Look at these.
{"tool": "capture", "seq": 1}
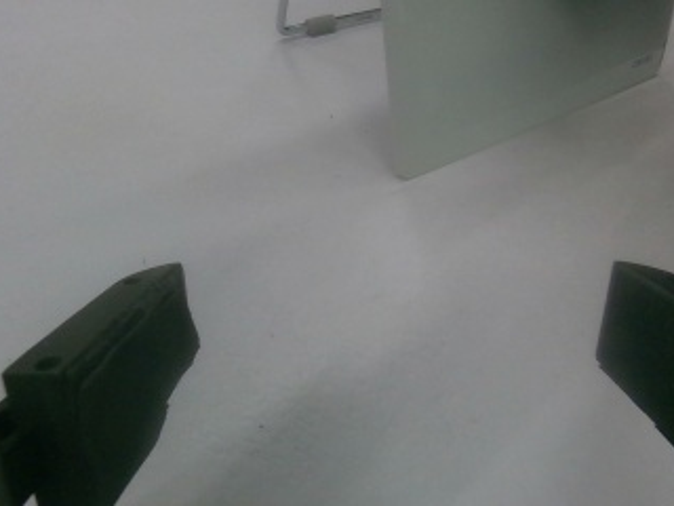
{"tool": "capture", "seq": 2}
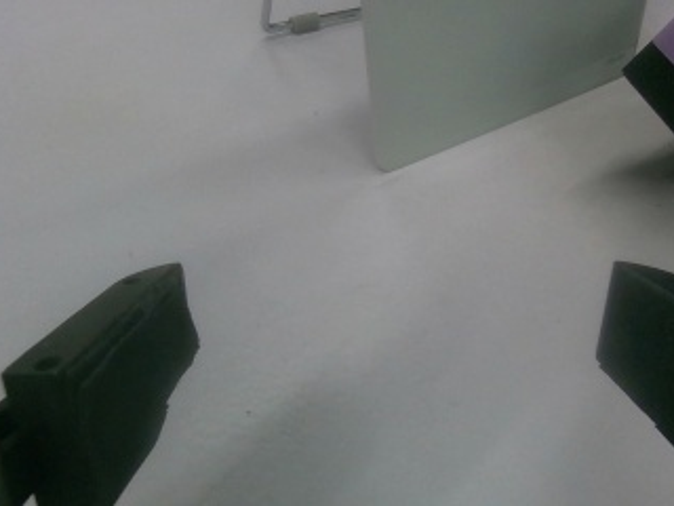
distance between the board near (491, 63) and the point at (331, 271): 135 millimetres
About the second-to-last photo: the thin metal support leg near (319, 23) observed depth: 286 millimetres
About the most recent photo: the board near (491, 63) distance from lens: 223 millimetres
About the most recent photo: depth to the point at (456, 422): 144 millimetres
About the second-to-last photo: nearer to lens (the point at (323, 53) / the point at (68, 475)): The point at (68, 475)
